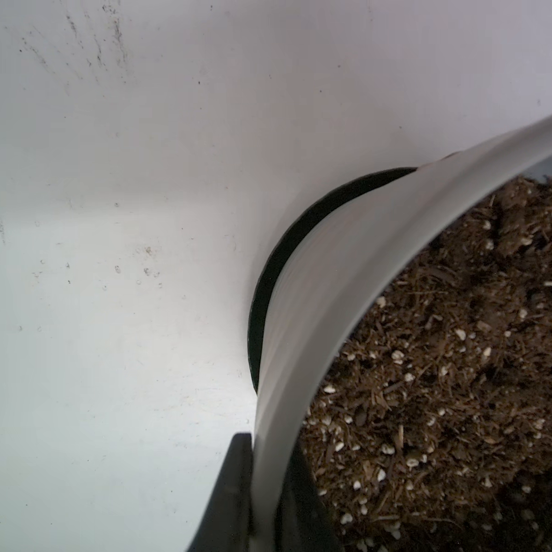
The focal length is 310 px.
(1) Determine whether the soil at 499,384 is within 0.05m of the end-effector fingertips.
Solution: No.
